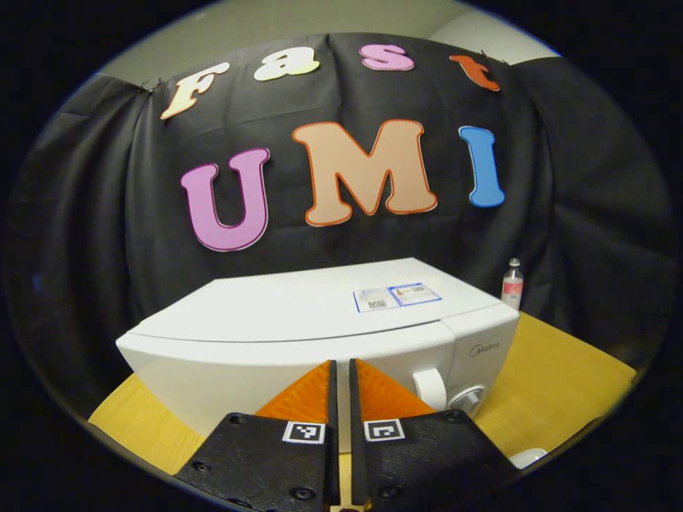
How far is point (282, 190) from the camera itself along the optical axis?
57.0 centimetres

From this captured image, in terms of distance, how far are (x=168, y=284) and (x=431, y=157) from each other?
965 millimetres

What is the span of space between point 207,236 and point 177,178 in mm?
265

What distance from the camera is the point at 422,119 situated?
54.2 cm

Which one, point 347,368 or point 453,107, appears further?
point 453,107

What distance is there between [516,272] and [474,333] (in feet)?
1.61

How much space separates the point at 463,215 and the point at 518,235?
0.25m

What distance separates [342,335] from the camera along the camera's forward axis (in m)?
0.17

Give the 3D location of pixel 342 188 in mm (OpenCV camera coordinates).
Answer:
(3, -199, 570)

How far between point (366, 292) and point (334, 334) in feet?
0.32

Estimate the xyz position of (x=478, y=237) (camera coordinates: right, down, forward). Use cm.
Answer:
(42.5, -6.8, 61.3)

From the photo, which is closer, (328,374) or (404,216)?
(328,374)

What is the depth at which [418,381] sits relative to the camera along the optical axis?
0.470 feet

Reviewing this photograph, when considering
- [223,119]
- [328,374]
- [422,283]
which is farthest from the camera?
[223,119]

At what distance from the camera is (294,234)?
0.59 m

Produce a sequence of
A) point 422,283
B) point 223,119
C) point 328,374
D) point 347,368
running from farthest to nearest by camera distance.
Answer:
point 223,119
point 422,283
point 347,368
point 328,374

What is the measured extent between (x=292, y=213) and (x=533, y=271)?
35.08 inches

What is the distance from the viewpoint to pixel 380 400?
0.09 m

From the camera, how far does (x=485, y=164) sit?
0.56 metres

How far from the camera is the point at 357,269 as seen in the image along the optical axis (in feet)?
1.22

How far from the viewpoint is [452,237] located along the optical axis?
0.61m

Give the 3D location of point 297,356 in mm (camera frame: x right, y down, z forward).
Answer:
(-31, 81, 145)

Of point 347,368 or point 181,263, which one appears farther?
point 181,263
